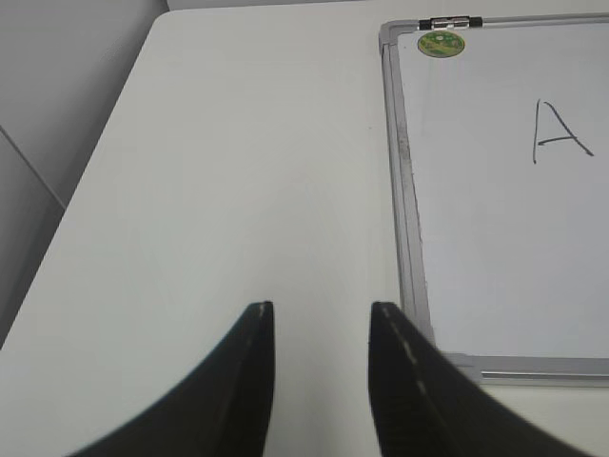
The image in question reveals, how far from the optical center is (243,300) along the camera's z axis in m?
0.384

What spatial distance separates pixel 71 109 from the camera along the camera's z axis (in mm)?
555

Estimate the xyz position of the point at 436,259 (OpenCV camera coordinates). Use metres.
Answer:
(0.108, 0.038, 0.386)

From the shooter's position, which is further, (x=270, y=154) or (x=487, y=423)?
(x=270, y=154)

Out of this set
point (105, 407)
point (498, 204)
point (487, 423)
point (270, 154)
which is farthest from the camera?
point (270, 154)

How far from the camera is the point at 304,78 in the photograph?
562 millimetres

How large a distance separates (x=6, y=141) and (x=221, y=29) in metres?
0.314

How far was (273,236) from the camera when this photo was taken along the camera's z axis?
0.422 meters

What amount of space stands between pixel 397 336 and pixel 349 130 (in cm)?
41.6

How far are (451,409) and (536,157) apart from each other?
42.6 centimetres

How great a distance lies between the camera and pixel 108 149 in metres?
0.516

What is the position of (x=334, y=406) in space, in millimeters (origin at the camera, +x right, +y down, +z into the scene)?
(21, 134, 326)

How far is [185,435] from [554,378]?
326 millimetres

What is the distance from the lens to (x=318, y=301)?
377mm

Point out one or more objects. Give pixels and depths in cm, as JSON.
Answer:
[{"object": "round green magnet", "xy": [442, 43], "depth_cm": 57.0}]

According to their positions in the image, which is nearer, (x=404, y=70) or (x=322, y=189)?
(x=322, y=189)

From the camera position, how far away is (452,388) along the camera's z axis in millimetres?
79

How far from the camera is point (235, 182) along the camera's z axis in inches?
18.41
